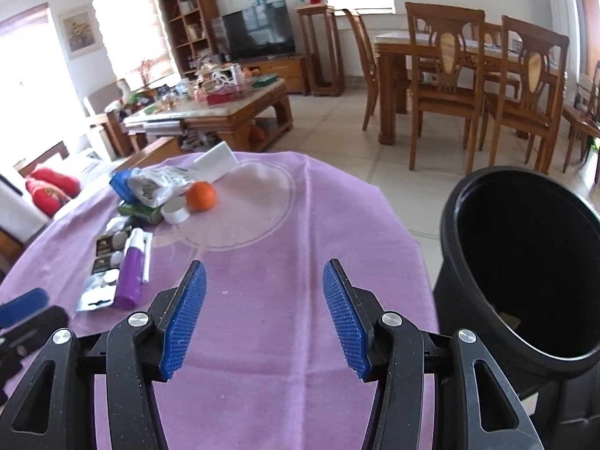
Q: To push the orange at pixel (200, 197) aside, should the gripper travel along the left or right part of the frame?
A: left
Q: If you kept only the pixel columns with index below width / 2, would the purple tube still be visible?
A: yes
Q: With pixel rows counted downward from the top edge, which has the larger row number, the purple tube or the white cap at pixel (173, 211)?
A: the purple tube
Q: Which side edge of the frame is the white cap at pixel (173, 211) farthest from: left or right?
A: right
